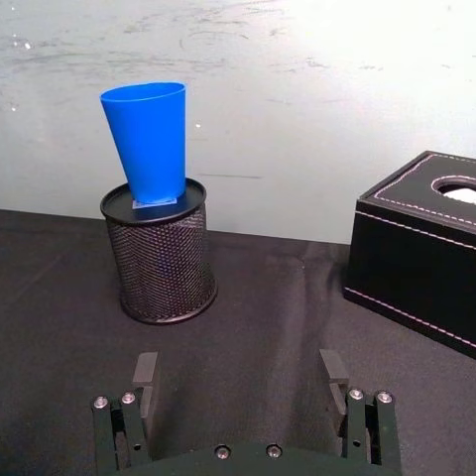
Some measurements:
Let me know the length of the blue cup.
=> 3.7 in
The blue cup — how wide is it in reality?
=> 2.0 in
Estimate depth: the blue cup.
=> 10.3 in
